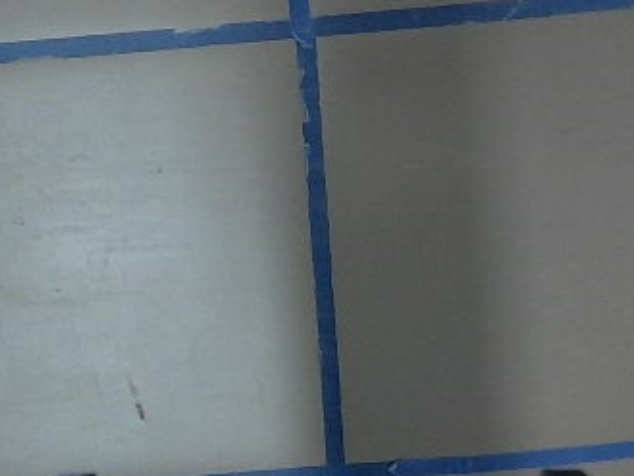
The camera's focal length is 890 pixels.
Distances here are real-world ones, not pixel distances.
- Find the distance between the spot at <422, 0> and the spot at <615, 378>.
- 23.0 centimeters.
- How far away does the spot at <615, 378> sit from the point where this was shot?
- 50.4 centimeters.
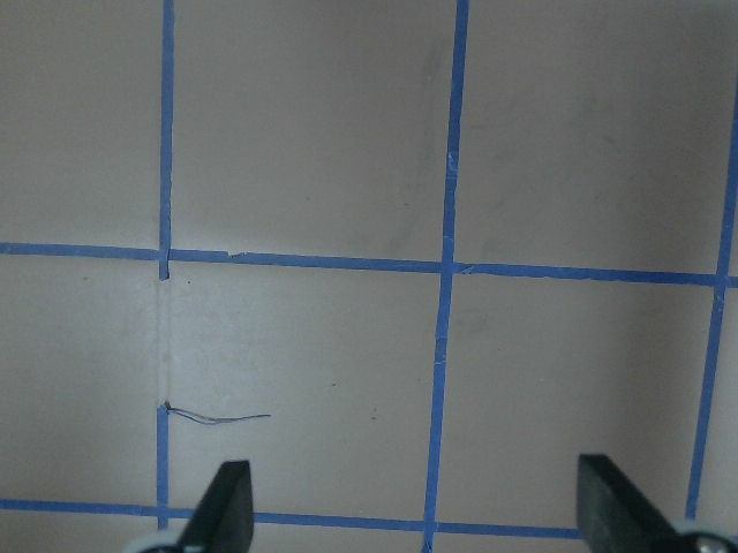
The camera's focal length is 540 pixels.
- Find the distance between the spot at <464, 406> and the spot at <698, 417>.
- 21.2 centimeters.
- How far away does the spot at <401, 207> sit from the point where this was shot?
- 46.5 centimeters.
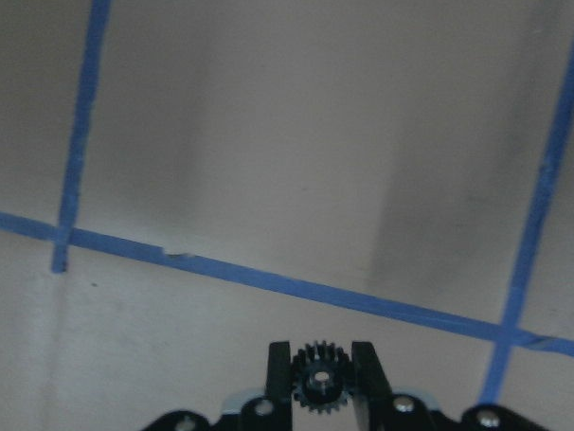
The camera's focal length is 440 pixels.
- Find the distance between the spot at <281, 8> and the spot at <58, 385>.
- 24.5 centimeters.
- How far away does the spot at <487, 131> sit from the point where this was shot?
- 23.0 centimeters.
